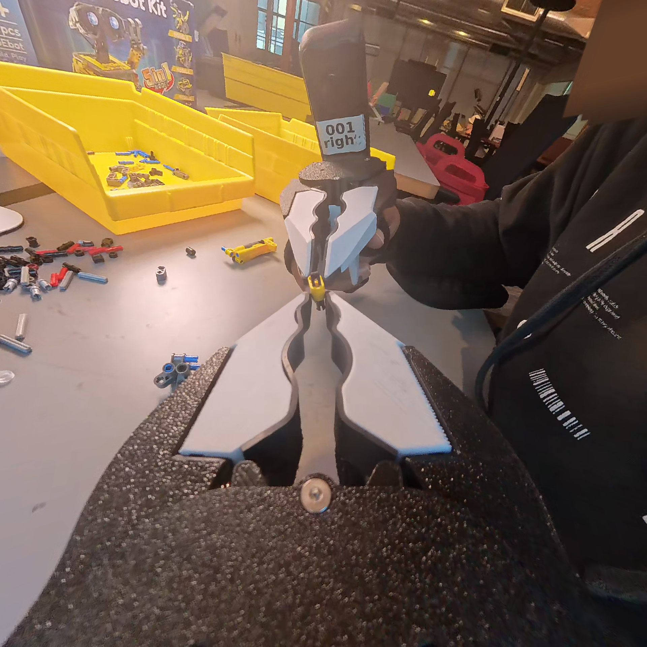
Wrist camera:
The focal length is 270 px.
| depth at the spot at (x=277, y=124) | 59 cm |
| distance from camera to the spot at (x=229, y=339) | 24 cm |
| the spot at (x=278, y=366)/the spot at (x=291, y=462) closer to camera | the spot at (x=278, y=366) |
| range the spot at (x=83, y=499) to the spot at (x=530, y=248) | 46 cm |
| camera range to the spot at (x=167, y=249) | 31 cm |
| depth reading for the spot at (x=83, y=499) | 14 cm |
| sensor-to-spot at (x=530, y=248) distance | 33 cm |
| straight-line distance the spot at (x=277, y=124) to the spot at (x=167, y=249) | 46 cm |
